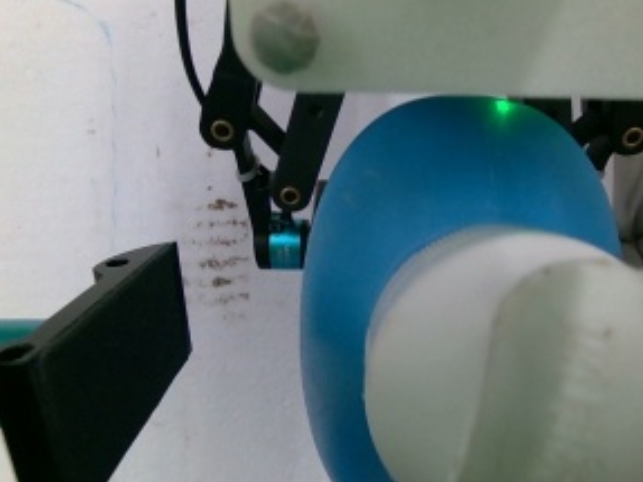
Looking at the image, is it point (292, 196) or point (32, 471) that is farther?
point (292, 196)

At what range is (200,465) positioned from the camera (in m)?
0.300

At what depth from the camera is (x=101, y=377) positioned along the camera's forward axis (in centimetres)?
7.3

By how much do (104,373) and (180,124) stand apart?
241mm

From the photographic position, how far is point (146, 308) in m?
0.087

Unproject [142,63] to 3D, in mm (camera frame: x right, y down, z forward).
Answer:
(-102, -102, 293)

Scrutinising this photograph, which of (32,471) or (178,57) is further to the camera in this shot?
(178,57)

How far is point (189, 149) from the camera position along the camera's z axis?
0.963ft

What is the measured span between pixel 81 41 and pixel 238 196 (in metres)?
0.124

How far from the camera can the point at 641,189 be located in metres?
0.412

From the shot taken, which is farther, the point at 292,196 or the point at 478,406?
the point at 292,196

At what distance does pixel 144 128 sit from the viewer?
294 mm

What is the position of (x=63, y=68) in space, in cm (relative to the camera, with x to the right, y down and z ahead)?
(-14.5, -9.8, 29.5)

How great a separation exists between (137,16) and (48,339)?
276 millimetres

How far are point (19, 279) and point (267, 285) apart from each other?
5.62 inches

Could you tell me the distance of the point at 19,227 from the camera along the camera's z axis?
11.78 inches

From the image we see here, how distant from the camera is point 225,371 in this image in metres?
0.297

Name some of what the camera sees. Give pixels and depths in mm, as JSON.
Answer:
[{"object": "white cap", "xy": [520, 373], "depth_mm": 50}]
